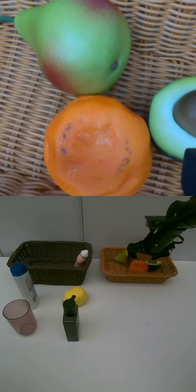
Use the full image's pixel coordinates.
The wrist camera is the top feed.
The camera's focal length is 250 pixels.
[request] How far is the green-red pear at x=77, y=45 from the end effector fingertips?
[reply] about 6.7cm
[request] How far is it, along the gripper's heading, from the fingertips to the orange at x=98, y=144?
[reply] about 2.8cm
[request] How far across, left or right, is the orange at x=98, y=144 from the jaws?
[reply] 0.7cm to the right
